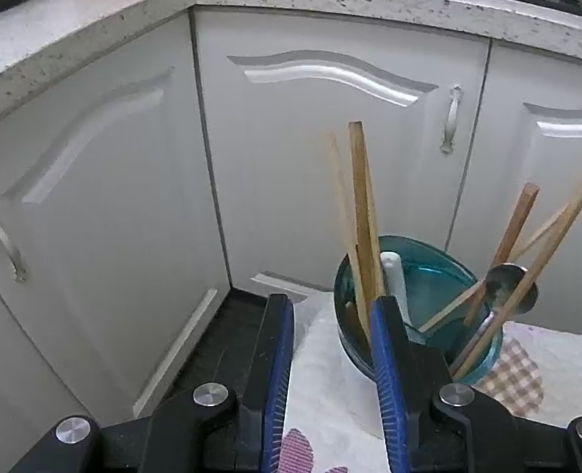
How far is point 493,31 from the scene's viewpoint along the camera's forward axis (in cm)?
47.7

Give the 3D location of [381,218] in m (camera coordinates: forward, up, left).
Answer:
(0.772, 0.031, -0.156)

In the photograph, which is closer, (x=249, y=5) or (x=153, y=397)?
(x=249, y=5)

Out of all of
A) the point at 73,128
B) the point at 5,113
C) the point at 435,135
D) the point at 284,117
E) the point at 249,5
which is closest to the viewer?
the point at 5,113

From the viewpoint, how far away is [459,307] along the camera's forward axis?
32.5cm

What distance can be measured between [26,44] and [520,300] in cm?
53.0

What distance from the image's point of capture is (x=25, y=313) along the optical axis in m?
0.483

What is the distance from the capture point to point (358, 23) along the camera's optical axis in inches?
22.06

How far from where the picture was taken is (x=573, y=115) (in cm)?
52.1

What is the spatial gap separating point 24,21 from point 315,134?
0.486 meters

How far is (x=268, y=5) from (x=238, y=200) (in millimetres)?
405

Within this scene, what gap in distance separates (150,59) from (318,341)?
1.474ft

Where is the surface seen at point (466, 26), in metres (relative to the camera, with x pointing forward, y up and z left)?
(0.487, 0.260, -0.215)

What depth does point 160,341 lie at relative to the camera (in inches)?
32.91

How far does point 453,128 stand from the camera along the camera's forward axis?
1.930ft

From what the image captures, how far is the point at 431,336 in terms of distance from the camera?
33.9 cm

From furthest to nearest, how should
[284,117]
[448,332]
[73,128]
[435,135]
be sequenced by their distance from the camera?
[284,117] > [435,135] > [73,128] > [448,332]

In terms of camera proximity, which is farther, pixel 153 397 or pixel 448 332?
pixel 153 397

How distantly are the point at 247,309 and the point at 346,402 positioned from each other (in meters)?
0.715

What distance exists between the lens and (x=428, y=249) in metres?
0.340

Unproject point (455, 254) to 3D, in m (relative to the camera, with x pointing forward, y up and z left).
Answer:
(0.763, -0.034, -0.289)

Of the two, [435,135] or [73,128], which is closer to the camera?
[73,128]

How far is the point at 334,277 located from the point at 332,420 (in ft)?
1.846
